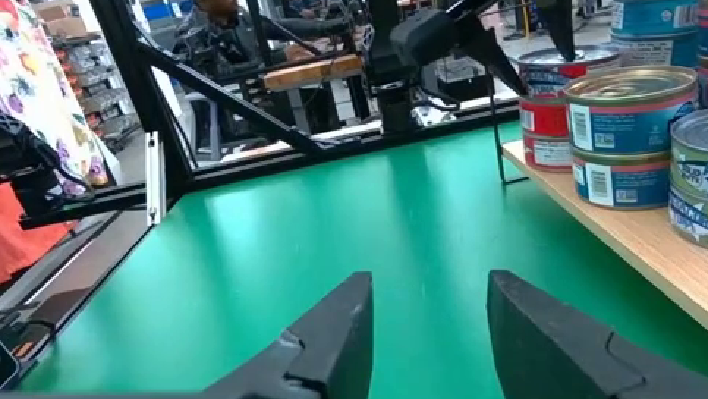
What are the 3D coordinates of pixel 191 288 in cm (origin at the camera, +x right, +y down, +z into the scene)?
(-17.0, 9.4, 51.0)

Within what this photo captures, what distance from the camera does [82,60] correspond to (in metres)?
5.015

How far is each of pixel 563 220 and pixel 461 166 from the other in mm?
213

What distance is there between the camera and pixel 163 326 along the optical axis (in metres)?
0.450

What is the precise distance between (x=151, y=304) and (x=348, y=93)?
8.421 ft

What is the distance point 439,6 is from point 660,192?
220mm

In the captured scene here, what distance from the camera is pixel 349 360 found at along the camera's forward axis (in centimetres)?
7.3

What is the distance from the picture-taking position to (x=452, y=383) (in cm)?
28.3

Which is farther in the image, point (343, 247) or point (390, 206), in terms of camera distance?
point (390, 206)

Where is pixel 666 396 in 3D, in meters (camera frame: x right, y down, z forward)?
(0.037, 0.023, 0.053)

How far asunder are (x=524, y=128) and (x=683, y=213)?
0.176 meters

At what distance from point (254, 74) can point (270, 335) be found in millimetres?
2625

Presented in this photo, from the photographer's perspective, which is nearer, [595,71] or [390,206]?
[595,71]

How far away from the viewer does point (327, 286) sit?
1.430 feet

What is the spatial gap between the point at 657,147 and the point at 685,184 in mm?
46

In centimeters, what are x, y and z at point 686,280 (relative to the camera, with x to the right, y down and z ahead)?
(18.4, 4.5, 24.9)

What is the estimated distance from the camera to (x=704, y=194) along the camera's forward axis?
26.2cm

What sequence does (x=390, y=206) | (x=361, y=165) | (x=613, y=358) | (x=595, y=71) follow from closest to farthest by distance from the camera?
(x=613, y=358) → (x=595, y=71) → (x=390, y=206) → (x=361, y=165)

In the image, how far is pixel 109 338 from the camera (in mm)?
457

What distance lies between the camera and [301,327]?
0.075 m

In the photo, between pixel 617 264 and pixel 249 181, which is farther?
pixel 249 181

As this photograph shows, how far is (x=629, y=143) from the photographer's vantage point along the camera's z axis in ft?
1.033

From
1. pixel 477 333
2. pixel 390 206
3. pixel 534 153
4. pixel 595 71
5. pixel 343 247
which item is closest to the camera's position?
pixel 477 333
